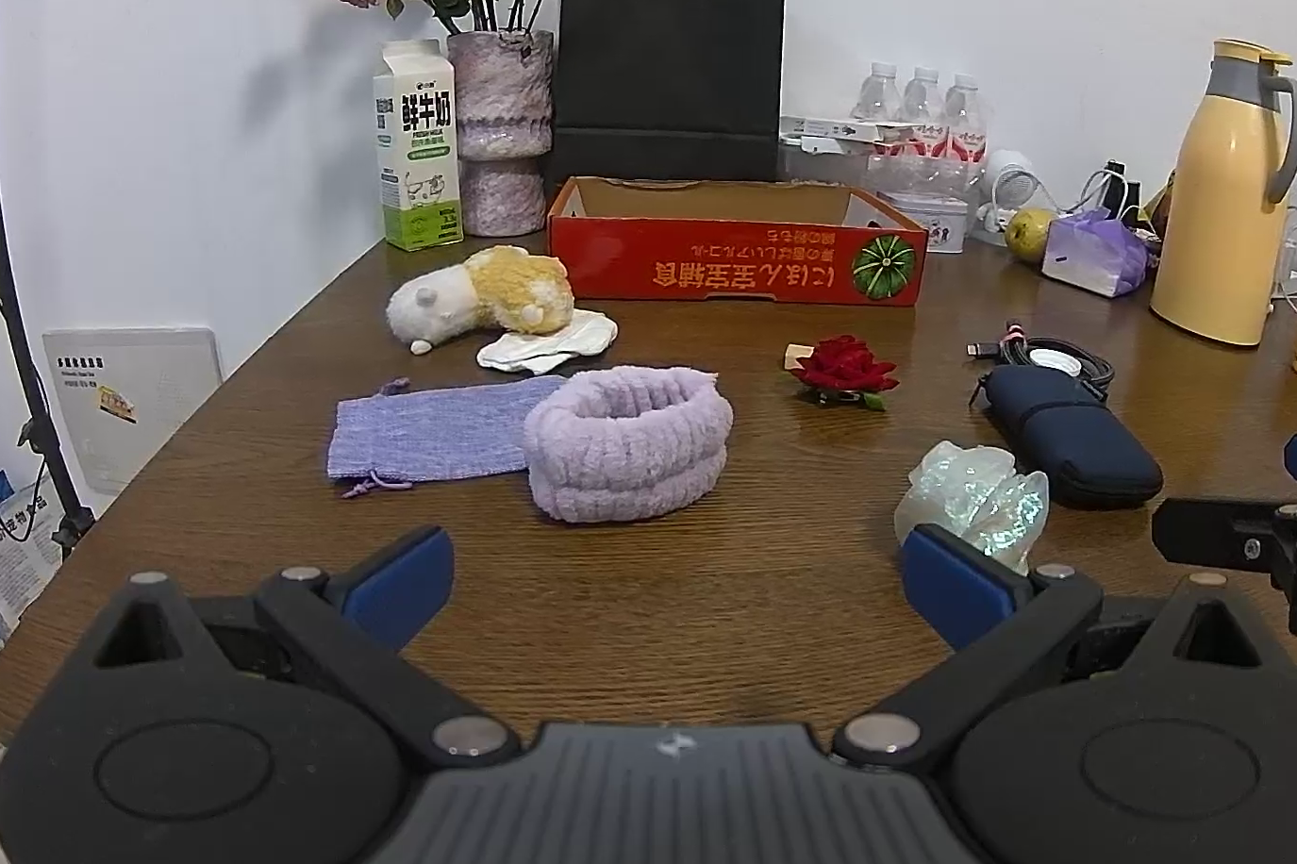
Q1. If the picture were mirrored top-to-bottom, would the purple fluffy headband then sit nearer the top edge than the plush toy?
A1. yes

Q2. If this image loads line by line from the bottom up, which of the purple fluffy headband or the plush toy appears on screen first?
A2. the purple fluffy headband

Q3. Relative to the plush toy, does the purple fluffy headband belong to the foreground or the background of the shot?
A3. the foreground

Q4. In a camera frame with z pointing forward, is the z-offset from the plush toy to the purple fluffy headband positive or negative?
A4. negative

